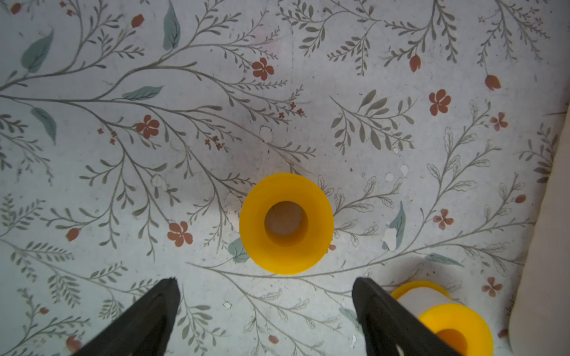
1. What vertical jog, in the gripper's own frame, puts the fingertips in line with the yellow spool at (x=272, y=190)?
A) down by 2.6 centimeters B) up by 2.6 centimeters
B
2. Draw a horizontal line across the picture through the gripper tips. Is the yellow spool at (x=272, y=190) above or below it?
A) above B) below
A
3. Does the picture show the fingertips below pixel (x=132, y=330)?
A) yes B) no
B
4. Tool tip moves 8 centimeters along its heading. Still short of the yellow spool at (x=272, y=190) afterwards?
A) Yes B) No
B
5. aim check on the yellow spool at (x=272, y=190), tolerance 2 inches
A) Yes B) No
A
